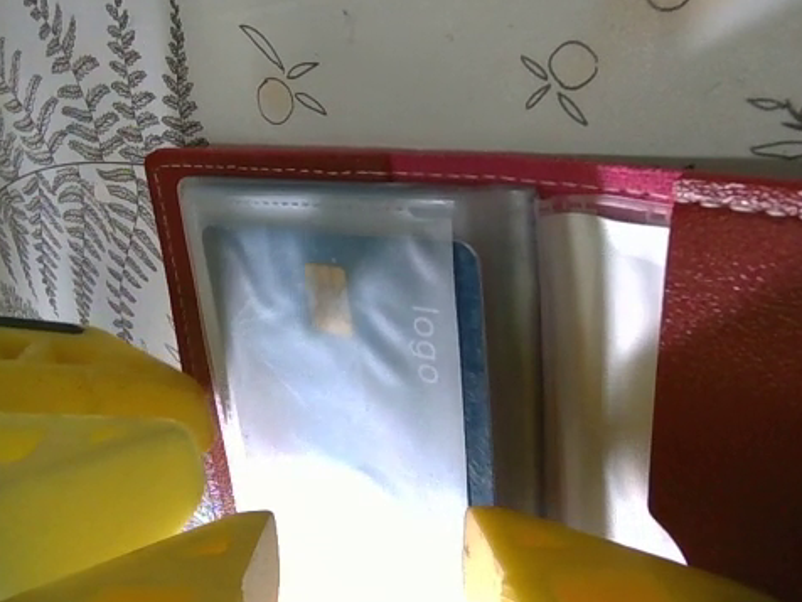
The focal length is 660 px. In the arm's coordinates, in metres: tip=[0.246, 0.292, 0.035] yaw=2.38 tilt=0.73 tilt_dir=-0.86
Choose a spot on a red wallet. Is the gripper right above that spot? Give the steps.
Red wallet: at (775, 390)
Spot straight below the gripper: (445, 478)
Error right in the image ≈ 0.041 m
Error up in the image ≈ 0.028 m
Image right, in the arm's axes = (cos(yaw), sin(yaw)) = (cos(2.38), sin(2.38)) = (-0.724, 0.690)
Image up, in the arm's axes = (-sin(yaw), cos(yaw)) = (-0.690, -0.724)
Move = error right × image right + error up × image up = 0.041 × (-0.724, 0.690) + 0.028 × (-0.690, -0.724) = (-0.049, 0.008) m
New position = tip + move = (0.246, 0.292) + (-0.049, 0.008) = (0.197, 0.300) m
Length of the move = √((-0.049)² + 0.008²) = 0.050 m
Lined up (within 0.02 m)? 0.050 ≥ 0.02, so no
